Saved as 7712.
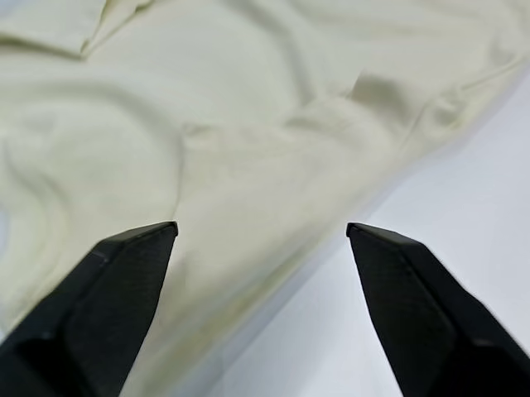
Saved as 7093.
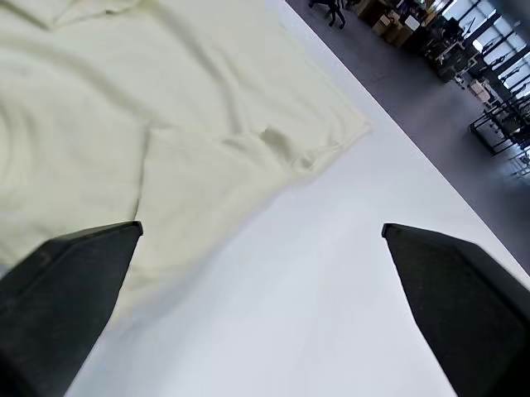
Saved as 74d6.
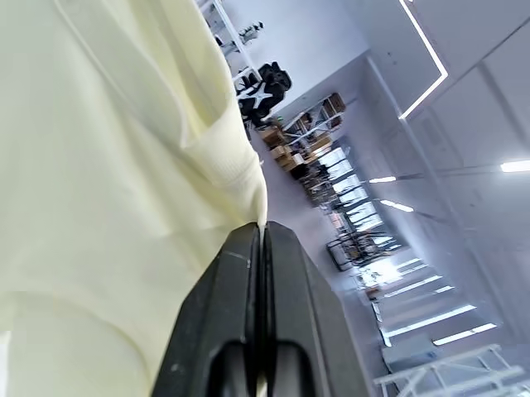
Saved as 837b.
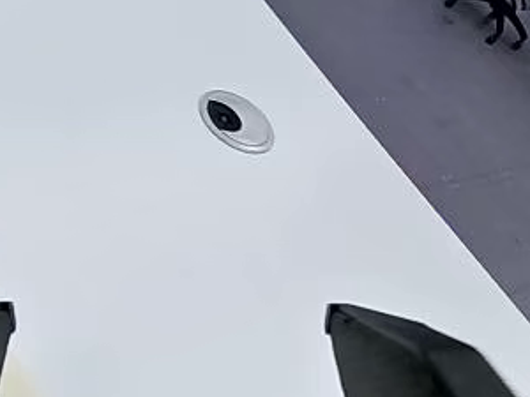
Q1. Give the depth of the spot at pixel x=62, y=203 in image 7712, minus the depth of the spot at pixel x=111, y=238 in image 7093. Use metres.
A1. 0.074 metres

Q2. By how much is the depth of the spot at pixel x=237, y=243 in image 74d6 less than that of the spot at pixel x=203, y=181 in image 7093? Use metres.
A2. 0.142 metres

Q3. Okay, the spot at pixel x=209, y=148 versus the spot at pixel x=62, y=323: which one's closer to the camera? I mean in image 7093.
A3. The spot at pixel x=62, y=323

